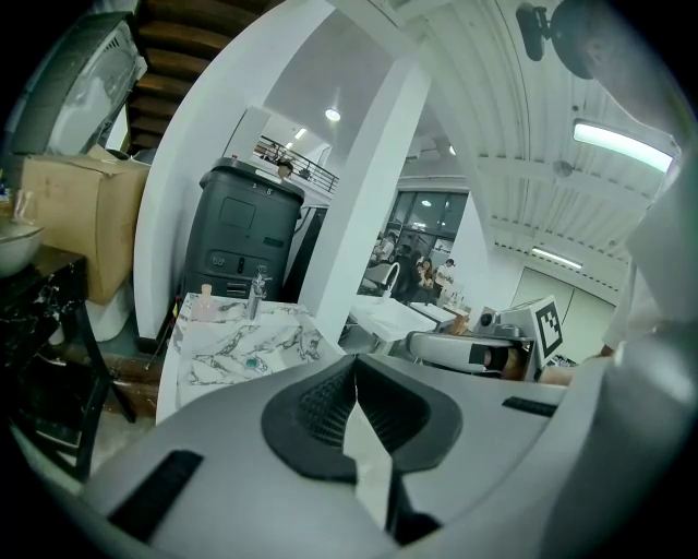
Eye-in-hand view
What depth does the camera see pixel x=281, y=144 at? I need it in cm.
427 centimetres
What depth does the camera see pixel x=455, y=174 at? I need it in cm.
436 centimetres
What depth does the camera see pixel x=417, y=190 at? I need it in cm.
605 centimetres
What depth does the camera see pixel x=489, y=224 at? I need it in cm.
284 centimetres
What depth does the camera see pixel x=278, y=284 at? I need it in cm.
97 centimetres
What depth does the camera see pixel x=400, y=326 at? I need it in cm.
98 centimetres
